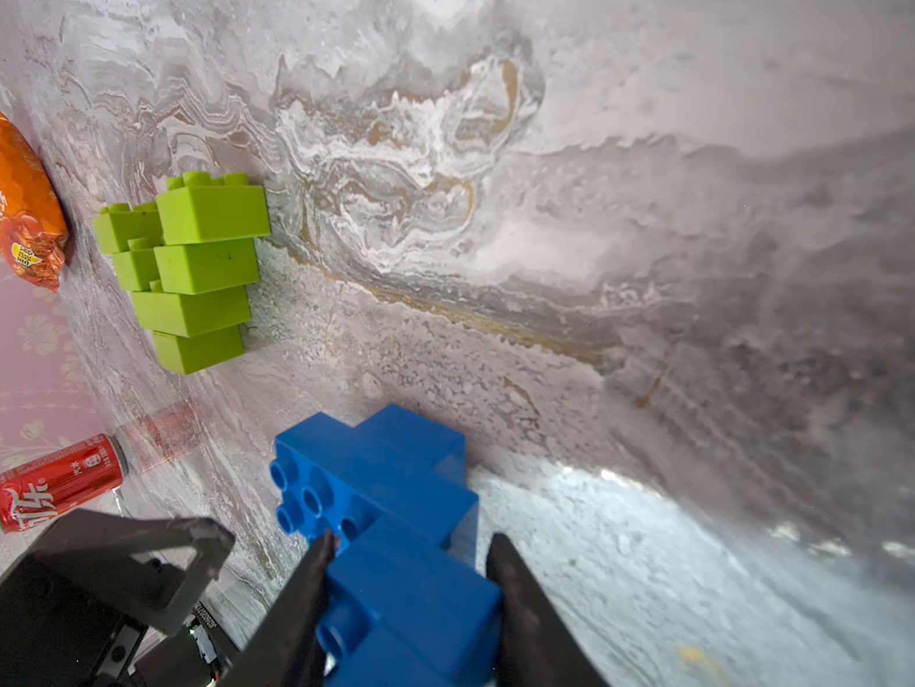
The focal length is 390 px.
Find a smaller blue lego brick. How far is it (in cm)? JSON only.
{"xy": [399, 587], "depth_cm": 7.6}
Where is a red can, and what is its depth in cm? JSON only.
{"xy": [65, 478], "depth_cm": 44.5}
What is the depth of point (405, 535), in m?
0.09
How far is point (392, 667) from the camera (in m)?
0.07
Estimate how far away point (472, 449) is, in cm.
13.2
